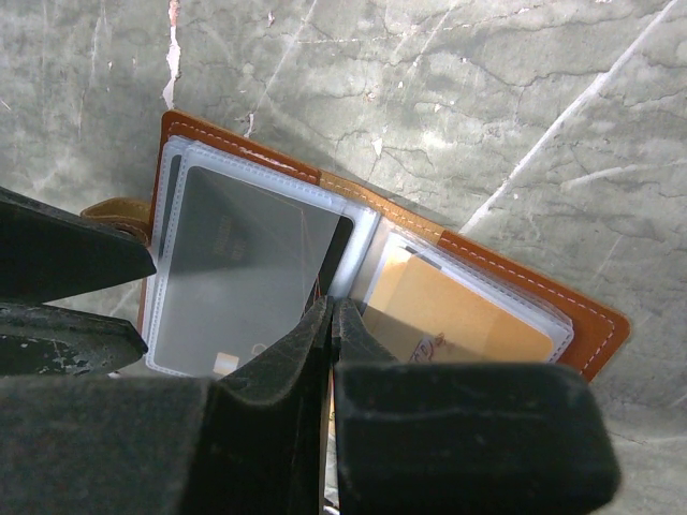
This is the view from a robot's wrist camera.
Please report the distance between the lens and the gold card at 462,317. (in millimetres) The depth is 124 millimetres.
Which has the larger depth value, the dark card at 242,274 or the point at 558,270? The dark card at 242,274 is more distant.
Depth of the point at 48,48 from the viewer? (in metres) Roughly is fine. Roughly 0.17 metres from the viewpoint.
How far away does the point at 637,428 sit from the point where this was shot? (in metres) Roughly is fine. Looks like 0.13 metres.
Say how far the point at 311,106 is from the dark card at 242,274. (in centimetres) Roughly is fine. Estimated: 6 centimetres.
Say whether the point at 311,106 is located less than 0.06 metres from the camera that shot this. No.
